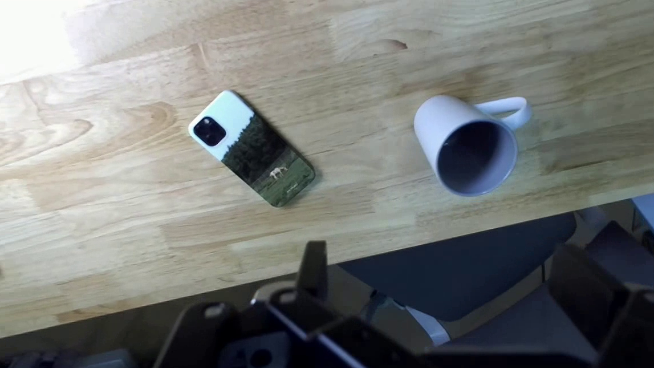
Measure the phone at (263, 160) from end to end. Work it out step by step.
Physical size ≈ 14.6 cm
Endpoints: (206, 108), (298, 192)
Size in the image = sqrt((298 - 206)^2 + (192 - 108)^2) = 125 px
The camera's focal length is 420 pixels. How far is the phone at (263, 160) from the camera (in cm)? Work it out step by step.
Distance = focal length * physical size / size in the image = 420 * 14.6 / 125 = 49.1 cm
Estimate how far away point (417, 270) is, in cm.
93.2
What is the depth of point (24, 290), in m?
0.57
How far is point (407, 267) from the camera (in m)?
0.92
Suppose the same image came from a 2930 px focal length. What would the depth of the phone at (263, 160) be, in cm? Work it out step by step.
Distance = focal length * physical size / size in the image = 2930 * 14.6 / 125 = 342.2 cm
